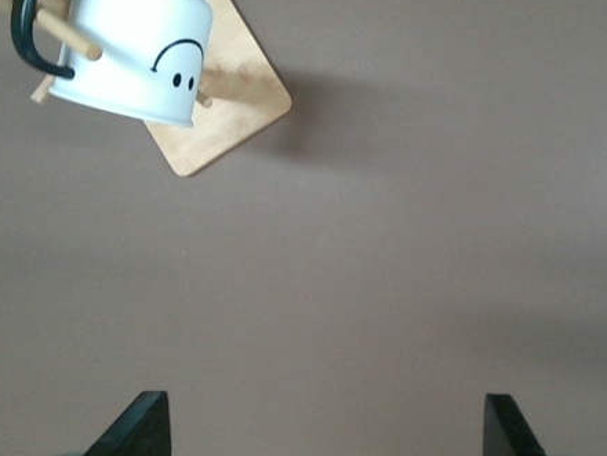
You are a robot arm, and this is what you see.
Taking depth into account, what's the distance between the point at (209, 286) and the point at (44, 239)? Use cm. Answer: About 21.5 centimeters.
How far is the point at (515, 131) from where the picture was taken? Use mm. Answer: Close to 561 millimeters.
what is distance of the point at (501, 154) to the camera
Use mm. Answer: 566 millimeters.
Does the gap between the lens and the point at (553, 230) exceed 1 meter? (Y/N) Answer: N
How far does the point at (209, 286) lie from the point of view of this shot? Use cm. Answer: I'd estimate 64.7 centimeters.
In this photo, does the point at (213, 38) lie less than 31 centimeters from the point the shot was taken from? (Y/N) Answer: N
